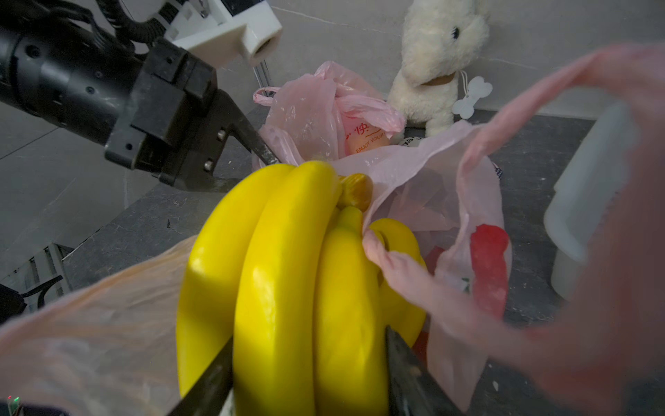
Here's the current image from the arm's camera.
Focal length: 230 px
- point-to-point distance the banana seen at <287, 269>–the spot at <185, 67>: 4.7 inches.
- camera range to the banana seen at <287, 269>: 2.8 inches.
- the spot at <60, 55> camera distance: 4.8 inches.
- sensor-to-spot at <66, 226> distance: 21.7 inches.
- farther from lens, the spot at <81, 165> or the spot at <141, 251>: The spot at <81, 165>.
